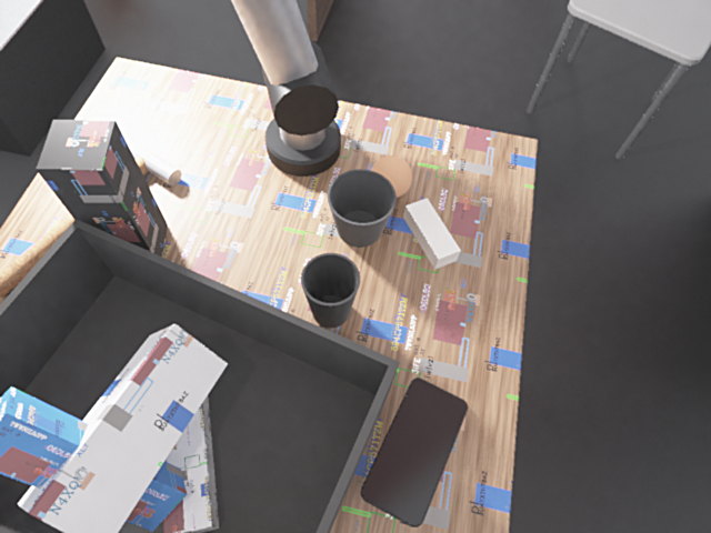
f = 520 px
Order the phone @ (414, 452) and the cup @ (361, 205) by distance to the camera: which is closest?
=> The phone
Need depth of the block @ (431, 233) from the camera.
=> 71.1 cm
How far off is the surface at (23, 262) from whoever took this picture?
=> 66.9 cm
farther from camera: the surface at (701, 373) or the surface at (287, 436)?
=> The surface at (701, 373)
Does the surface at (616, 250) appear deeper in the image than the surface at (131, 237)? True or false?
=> True
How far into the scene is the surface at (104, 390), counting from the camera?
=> 61.5 cm
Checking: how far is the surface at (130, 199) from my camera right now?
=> 59.7 cm
